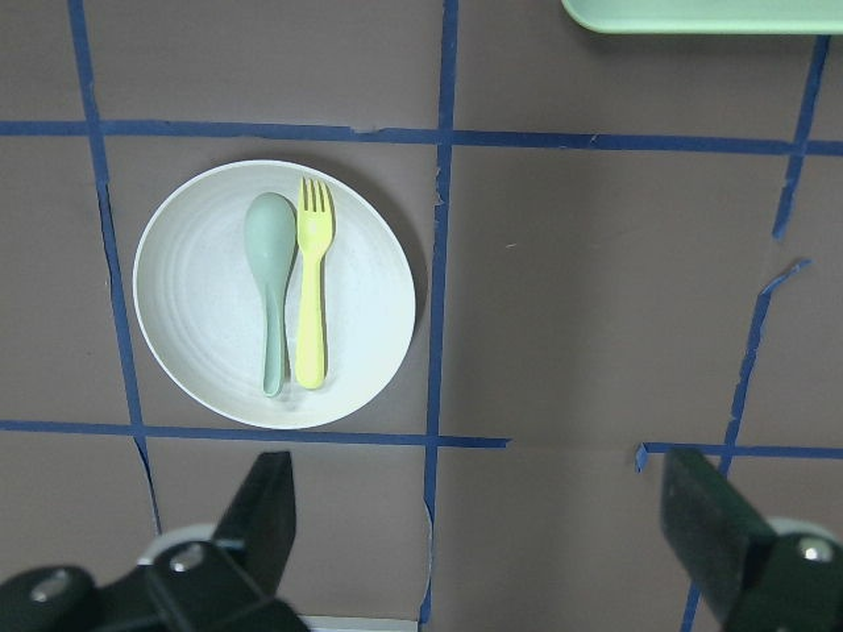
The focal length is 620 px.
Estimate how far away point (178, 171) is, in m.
0.426
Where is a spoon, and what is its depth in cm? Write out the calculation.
Location: (270, 220)
Endpoints: (270, 192), (270, 395)
Apparent span = 395 - 192 = 203 px
Actual span: about 14.8 cm
Distance from the camera = focal length * actual span / apparent span = 620 * 14.8 / 203 = 45.2 cm
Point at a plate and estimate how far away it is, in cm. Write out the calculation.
Location: (198, 299)
Endpoints: (133, 294), (414, 294)
Apparent span = 414 - 133 = 281 px
Actual span: about 19.5 cm
Distance from the camera = focal length * actual span / apparent span = 620 * 19.5 / 281 = 43.0 cm
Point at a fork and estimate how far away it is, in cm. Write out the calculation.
Location: (314, 227)
Endpoints: (313, 387), (315, 181)
Apparent span = sqrt((315 - 313)^2 + (387 - 181)^2) = 206 px
Actual span: about 15.2 cm
Distance from the camera = focal length * actual span / apparent span = 620 * 15.2 / 206 = 45.7 cm
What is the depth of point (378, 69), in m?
0.399
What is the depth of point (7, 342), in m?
0.472
